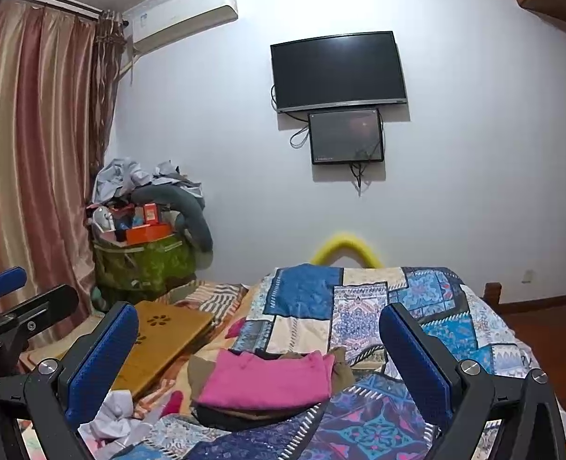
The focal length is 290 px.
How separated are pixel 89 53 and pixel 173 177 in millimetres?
1291

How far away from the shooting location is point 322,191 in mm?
1649

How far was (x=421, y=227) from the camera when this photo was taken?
60.20 inches

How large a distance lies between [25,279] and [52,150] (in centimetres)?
179.1

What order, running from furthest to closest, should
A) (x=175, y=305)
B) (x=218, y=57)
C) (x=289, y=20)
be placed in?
(x=218, y=57), (x=289, y=20), (x=175, y=305)

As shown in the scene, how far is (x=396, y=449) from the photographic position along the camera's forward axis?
29.5 centimetres

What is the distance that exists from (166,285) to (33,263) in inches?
33.37

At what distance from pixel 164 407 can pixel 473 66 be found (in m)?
2.057

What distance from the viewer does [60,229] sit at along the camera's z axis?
139.1 centimetres

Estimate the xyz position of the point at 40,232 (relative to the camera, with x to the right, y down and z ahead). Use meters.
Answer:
(-1.392, 0.022, 1.234)

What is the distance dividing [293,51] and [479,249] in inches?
62.65

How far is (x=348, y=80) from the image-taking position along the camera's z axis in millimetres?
1401

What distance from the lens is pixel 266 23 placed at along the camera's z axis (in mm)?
1501

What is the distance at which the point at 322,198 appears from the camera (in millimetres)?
1658

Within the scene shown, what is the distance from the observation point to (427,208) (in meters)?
1.498

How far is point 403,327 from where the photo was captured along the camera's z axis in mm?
97

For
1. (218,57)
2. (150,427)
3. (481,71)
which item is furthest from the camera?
(218,57)

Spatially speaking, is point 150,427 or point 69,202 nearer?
point 150,427

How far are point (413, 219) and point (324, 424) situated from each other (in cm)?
138.6

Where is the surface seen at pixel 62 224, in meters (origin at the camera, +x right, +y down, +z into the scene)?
(-1.396, -0.029, 1.448)

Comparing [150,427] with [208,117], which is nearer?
[150,427]

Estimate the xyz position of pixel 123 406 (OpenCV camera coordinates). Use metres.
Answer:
(-0.345, 0.397, 0.481)
